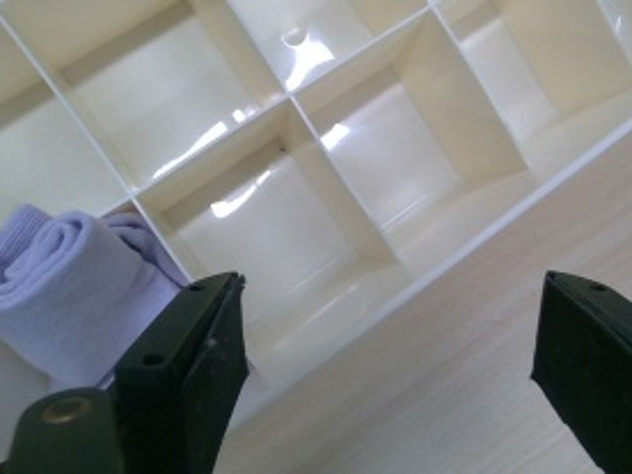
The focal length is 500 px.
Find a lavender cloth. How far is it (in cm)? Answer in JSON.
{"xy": [69, 280], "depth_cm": 11.9}
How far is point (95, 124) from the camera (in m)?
0.19
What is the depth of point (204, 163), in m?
0.16
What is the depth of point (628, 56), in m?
0.18
